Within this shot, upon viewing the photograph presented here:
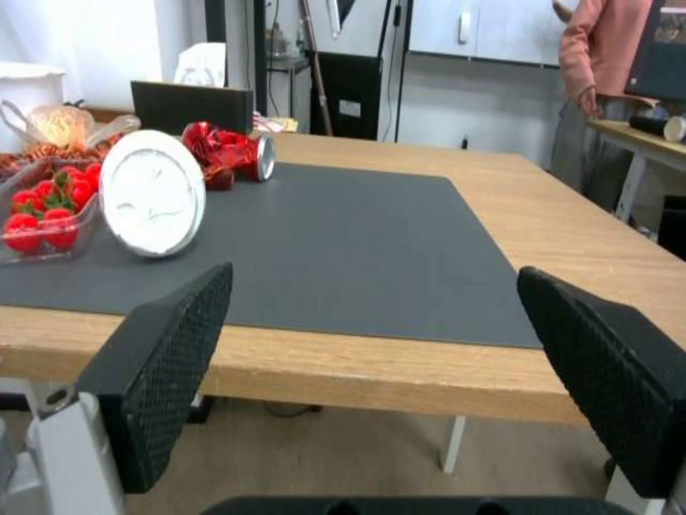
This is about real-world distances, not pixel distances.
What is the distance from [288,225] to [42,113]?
418 millimetres

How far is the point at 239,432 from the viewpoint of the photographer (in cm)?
113.2

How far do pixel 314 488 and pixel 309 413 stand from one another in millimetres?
230

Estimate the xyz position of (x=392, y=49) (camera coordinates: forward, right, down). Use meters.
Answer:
(2.658, 0.359, -1.195)

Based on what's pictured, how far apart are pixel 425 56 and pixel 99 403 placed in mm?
2942

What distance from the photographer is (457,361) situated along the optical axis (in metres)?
0.246

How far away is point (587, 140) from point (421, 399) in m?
1.800

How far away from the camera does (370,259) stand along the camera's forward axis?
0.356m

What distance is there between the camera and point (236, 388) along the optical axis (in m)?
0.230

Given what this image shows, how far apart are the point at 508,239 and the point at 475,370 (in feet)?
0.723

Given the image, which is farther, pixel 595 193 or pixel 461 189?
pixel 595 193

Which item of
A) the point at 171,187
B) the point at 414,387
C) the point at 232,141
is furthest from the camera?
the point at 232,141

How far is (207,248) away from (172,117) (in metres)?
0.480

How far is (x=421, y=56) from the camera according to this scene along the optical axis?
2.671 m

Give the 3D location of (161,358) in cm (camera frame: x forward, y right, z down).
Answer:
(7.4, -3.9, 1.6)

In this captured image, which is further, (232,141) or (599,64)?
(599,64)

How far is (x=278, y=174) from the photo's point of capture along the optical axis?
0.565 m

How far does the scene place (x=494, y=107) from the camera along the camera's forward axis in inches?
110.54

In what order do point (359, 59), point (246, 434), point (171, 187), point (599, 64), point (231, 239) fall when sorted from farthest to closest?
point (359, 59) → point (599, 64) → point (246, 434) → point (231, 239) → point (171, 187)

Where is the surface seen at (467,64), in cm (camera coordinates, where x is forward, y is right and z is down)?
(269.3, 94.7, -112.6)

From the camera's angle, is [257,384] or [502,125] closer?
[257,384]

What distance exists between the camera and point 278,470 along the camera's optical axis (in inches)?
41.17

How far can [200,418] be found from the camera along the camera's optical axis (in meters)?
1.146
